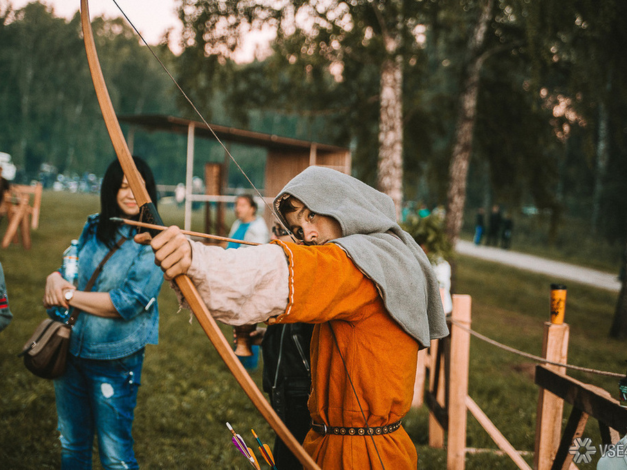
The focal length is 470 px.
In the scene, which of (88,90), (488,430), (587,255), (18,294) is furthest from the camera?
(88,90)

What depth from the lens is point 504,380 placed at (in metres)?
5.88

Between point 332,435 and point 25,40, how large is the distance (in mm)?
29841

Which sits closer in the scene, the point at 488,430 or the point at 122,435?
the point at 122,435

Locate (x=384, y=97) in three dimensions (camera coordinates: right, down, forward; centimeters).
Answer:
(117, -228, 785)

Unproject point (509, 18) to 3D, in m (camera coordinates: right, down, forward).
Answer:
(3.94, -4.35, 9.44)

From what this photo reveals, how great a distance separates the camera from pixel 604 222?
23273 millimetres

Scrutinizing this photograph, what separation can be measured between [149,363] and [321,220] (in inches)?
181

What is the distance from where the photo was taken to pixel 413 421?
4438mm

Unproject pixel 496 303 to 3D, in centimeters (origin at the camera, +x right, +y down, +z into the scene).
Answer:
(416, 154, 1068)

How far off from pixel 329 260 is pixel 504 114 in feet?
32.5

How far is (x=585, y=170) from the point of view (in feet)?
93.9

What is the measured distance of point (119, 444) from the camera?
2234mm

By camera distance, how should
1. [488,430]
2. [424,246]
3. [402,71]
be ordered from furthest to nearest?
[402,71] > [424,246] > [488,430]

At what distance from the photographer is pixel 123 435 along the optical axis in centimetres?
225

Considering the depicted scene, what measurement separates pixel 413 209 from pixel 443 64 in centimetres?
758

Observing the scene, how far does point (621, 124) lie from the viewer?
7713 mm

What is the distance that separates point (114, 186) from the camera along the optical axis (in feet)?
7.76

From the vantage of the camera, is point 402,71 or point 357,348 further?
point 402,71

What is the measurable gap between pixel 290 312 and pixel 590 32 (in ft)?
22.7

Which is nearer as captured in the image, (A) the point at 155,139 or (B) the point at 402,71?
(B) the point at 402,71

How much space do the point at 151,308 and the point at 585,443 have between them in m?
2.12

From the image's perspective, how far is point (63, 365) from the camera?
2193 millimetres
